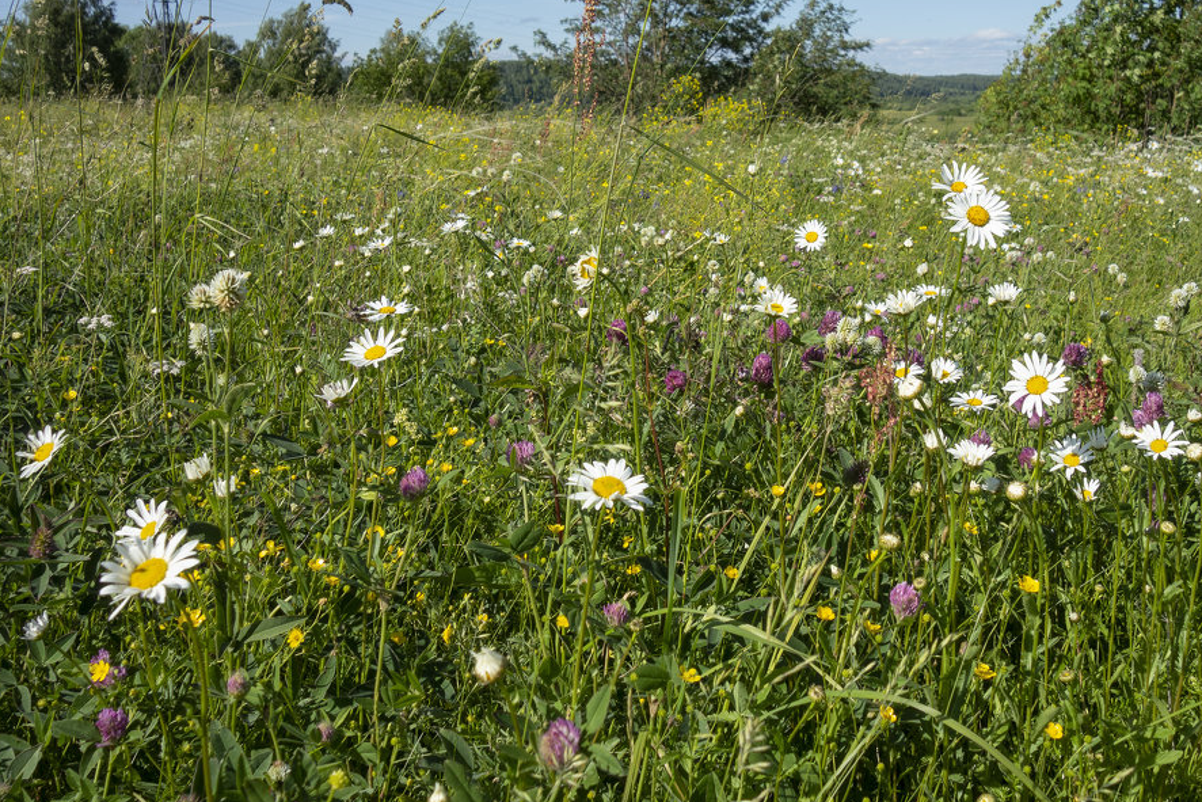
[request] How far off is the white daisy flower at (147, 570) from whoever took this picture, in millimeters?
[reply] That's 466 millimeters.
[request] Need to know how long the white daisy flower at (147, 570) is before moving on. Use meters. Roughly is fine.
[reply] close to 0.05 meters
